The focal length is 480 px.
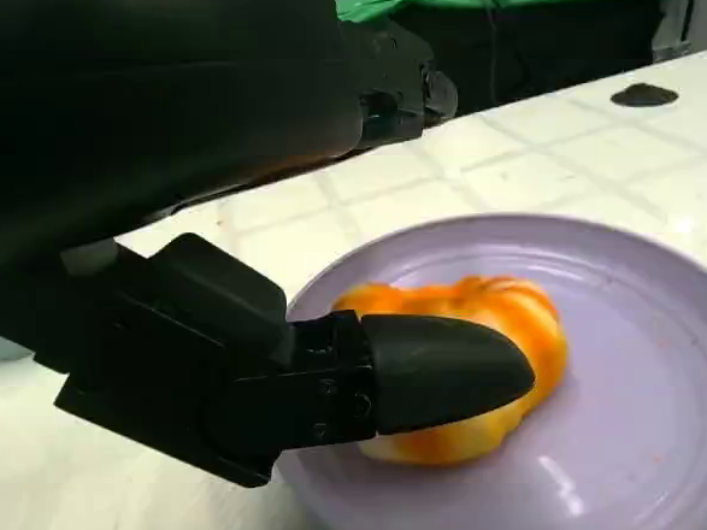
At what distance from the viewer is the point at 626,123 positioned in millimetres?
426

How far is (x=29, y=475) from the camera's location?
0.225 metres

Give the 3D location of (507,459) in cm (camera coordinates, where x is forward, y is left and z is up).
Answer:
(17.5, -5.8, -7.4)

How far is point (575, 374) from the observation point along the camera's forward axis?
200 mm

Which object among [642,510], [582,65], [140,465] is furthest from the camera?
[582,65]

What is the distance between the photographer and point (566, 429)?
180mm

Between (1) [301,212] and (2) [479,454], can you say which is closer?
(2) [479,454]

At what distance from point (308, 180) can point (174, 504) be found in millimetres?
320

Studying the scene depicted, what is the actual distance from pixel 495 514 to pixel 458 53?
57.9 centimetres

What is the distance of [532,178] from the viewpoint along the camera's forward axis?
1.218ft

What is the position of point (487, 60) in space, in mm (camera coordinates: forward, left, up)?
(610, -173, 265)

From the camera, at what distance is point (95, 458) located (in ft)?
0.739

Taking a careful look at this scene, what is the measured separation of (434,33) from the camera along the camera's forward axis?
1.945 ft

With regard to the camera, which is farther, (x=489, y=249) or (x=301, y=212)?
(x=301, y=212)

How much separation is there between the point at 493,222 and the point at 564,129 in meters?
0.224

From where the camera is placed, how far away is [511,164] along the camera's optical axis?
40.3cm

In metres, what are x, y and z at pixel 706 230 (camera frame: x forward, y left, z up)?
(0.275, -0.212, 0.021)

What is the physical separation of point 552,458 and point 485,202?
0.722ft

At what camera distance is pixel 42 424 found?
25.2cm

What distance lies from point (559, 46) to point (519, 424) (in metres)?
0.589

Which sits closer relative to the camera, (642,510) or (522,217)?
(642,510)

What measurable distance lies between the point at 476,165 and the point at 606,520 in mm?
316

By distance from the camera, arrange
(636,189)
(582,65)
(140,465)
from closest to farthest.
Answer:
(140,465), (636,189), (582,65)
